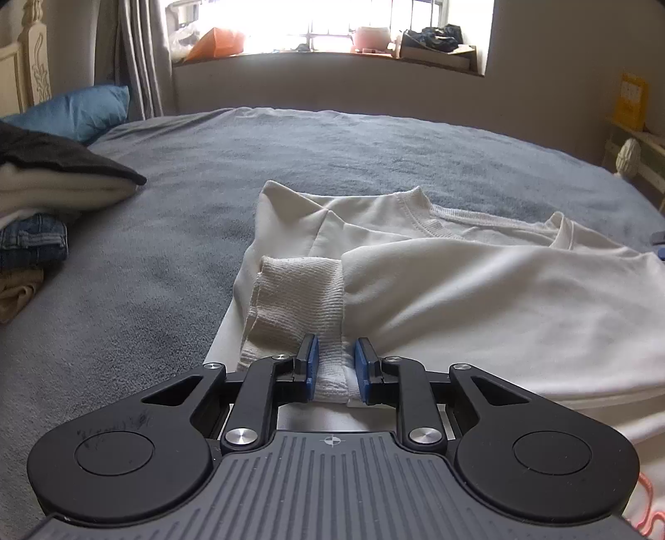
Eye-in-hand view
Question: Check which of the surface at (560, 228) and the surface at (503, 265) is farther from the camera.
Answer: surface at (560, 228)

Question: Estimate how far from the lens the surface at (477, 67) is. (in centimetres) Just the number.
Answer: 105.3

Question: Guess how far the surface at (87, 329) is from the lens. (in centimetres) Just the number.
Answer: 15.4

